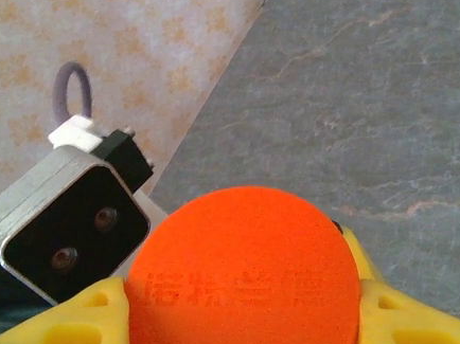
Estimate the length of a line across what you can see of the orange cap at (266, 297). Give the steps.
Physical size ≈ 4.5 cm
Edges: (128, 297), (358, 297)
Size in the image = 358 − 128 = 230 px
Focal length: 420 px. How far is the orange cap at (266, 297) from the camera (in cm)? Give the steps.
Distance = focal length × physical size ÷ size in the image = 420 × 4.5 ÷ 230 = 8.2 cm
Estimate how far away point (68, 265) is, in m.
0.132
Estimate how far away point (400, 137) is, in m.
0.483
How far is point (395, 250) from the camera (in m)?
0.428
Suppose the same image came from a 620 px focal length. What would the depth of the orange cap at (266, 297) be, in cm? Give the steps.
Distance = focal length × physical size ÷ size in the image = 620 × 4.5 ÷ 230 = 12.1 cm
